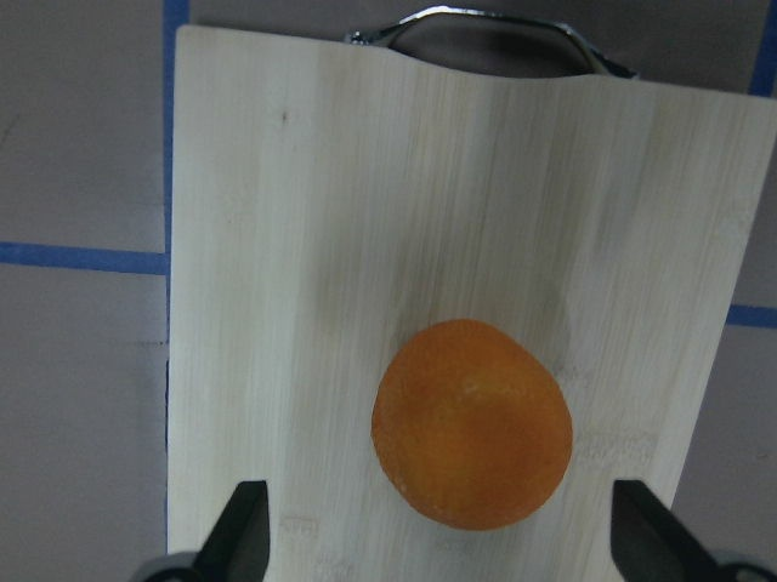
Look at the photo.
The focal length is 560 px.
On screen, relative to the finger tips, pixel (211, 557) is lower.
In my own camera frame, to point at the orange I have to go up.
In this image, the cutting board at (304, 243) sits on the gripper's left.
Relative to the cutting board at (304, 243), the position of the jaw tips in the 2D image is lower.
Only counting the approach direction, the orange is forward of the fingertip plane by 2.6 centimeters.
